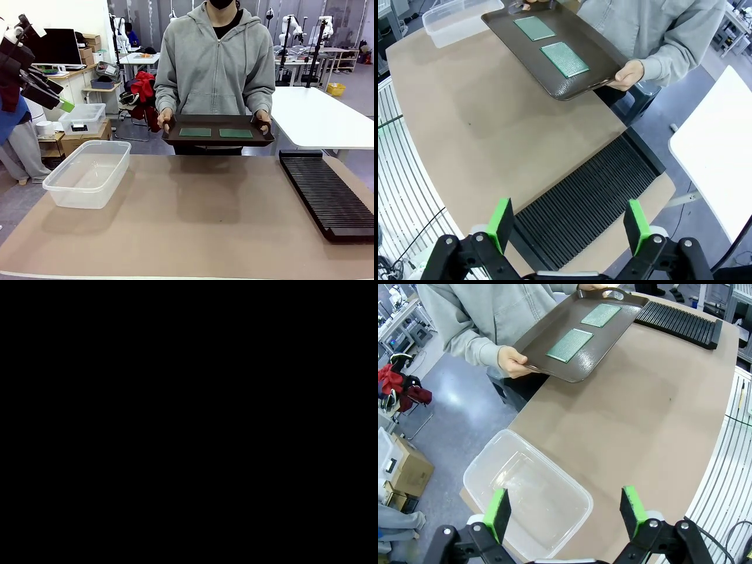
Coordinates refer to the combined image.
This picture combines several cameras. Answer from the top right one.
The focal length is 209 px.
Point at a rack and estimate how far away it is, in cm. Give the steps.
Location: (594, 198)
Endpoints: (565, 178), (607, 228)
Apparent size = sqrt((607 - 565)**2 + (228 - 178)**2) = 65 px
Real size ~ 17.8 cm
Depth = focal length * real size / apparent size = 209 * 17.8 / 65 = 57.2 cm
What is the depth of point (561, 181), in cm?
55.3
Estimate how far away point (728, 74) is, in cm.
102.7
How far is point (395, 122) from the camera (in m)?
0.645
